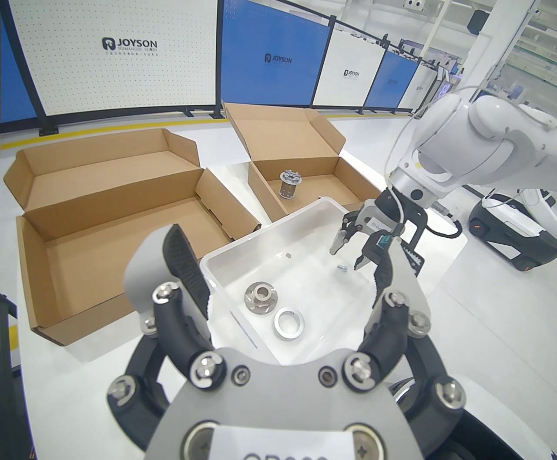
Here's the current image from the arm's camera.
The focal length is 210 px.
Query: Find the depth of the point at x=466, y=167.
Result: 24 cm
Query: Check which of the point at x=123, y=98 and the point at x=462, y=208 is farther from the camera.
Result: the point at x=462, y=208
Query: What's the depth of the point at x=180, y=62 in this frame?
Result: 149 cm
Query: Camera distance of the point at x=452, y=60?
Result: 318 cm
